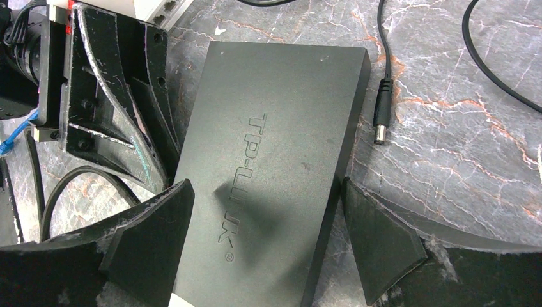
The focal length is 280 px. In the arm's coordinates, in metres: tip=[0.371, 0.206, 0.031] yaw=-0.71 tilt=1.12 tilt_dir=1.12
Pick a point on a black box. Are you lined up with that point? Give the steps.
Black box: pixel (270, 140)
Going straight down, the gripper lands at: (266, 185)
Gap right in the picture ≈ 0.003 m
Gap up in the picture ≈ 0.024 m
Picture right, in the arm's axes = (cos(yaw), sin(yaw)) = (cos(-0.71), sin(-0.71)) = (0.758, -0.652)
Picture up, in the arm's axes = (-sin(yaw), cos(yaw)) = (0.652, 0.758)
Move = gap right × picture right + gap up × picture up = 0.003 × (0.758, -0.652) + 0.024 × (0.652, 0.758) = (0.018, 0.016) m
Goal = tip + move = (0.371, 0.206) + (0.018, 0.016) = (0.389, 0.222) m
Distance to move = √(0.018² + 0.016²) = 0.024 m
Lined up (within 0.02 m)? 0.024 ≥ 0.02, so no
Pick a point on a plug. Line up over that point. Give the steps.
Plug: pixel (383, 108)
Going straight down, the gripper lands at: (266, 185)
Gap right in the picture ≈ 0.059 m
Gap up in the picture ≈ 0.039 m
Picture right, in the arm's axes = (cos(yaw), sin(yaw)) = (cos(-0.71), sin(-0.71)) = (0.758, -0.652)
Picture up, in the arm's axes = (-sin(yaw), cos(yaw)) = (0.652, 0.758)
Move = gap right × picture right + gap up × picture up = 0.059 × (0.758, -0.652) + 0.039 × (0.652, 0.758) = (0.070, -0.009) m
Goal = tip + move = (0.371, 0.206) + (0.070, -0.009) = (0.441, 0.197) m
Distance to move = √(0.070² + (-0.009)²) = 0.071 m
Lined up before moving (within 0.02 m)? 0.071 ≥ 0.02, so no
